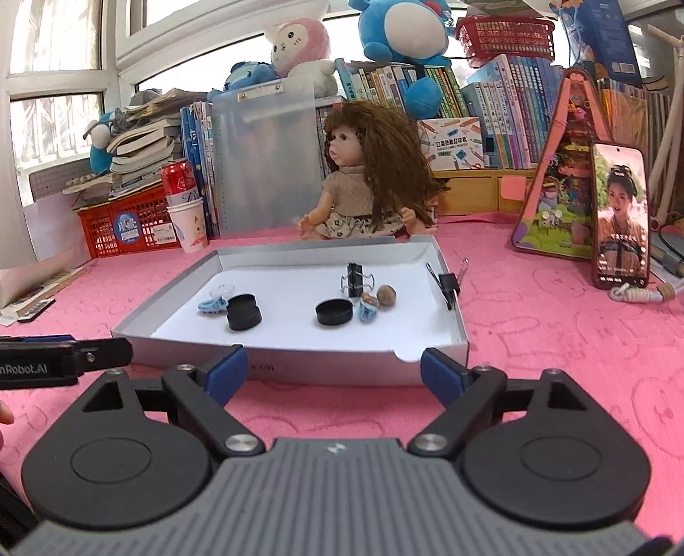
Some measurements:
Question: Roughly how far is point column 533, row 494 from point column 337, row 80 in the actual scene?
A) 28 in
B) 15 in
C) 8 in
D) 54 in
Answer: A

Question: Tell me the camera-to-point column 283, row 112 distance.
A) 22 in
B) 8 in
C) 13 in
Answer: A

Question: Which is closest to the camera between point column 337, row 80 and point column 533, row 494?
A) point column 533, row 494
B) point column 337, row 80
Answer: A

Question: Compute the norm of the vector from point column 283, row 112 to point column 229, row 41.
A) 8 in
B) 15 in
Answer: B

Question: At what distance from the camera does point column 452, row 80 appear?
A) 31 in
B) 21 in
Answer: B

